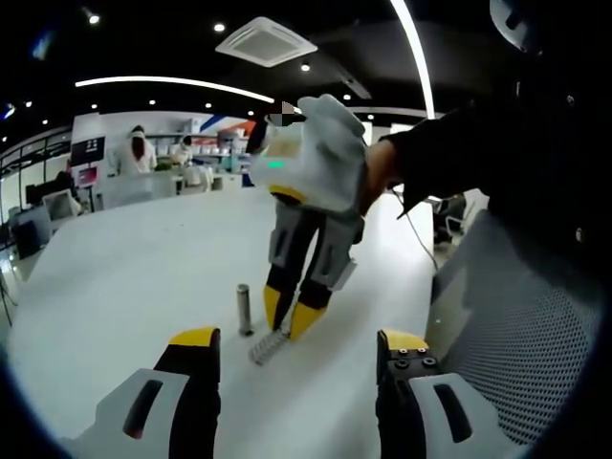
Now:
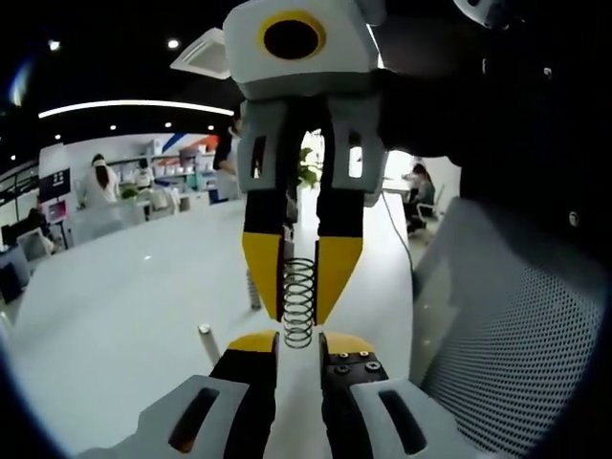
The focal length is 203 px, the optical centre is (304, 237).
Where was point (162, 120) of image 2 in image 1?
[202, 101]
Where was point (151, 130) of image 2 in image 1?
[191, 109]
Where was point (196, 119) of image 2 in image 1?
[237, 103]
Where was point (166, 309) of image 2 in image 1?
[198, 275]
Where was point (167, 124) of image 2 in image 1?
[208, 105]
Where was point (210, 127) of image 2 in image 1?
[250, 113]
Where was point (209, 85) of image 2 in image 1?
[254, 71]
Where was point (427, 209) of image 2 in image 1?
[456, 223]
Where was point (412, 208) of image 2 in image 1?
[441, 220]
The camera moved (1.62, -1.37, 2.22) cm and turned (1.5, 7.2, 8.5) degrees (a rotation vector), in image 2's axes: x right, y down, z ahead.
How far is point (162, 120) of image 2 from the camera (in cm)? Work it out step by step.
Match in image 1: (202, 101)
Lens distortion: too large to triangulate
Depth by eye ≈ 328.3 cm
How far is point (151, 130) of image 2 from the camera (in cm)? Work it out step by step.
Match in image 1: (191, 109)
Lens distortion: too large to triangulate
Depth by eye ≈ 316.6 cm
